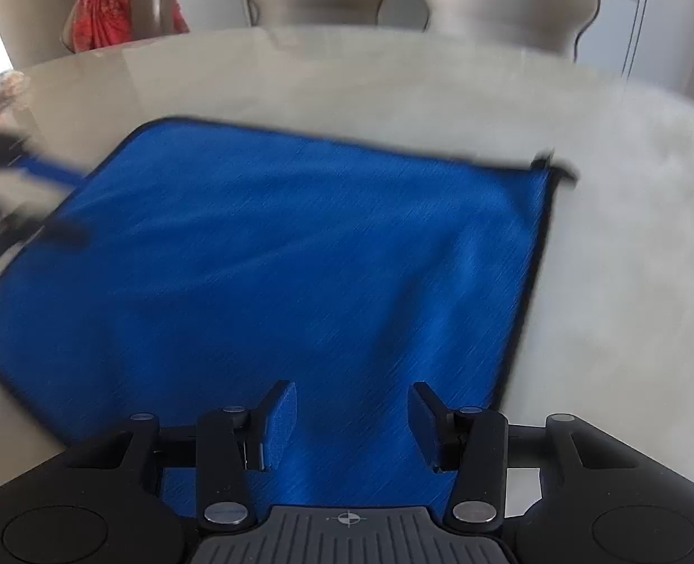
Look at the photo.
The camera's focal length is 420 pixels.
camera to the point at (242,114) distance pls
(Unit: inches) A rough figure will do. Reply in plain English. I'd say 15 inches.
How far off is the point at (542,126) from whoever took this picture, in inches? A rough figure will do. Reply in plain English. Roughly 13 inches.
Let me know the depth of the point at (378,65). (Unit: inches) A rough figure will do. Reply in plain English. The depth is 16 inches.
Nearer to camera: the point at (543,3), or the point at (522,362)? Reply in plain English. The point at (522,362).
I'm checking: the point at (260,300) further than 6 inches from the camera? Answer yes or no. yes
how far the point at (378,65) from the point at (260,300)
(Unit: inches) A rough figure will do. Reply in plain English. roughly 12 inches
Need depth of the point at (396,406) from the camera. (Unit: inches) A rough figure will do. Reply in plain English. Its depth is about 7 inches.
